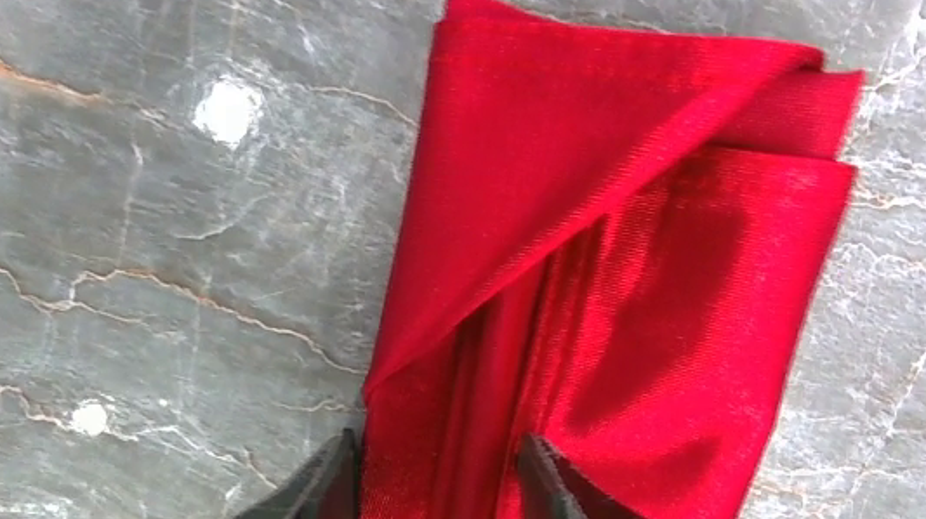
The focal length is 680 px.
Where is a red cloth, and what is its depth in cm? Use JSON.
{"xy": [628, 200], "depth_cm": 13.9}
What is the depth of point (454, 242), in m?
0.14
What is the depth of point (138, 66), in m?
0.13
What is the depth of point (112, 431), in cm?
14.7
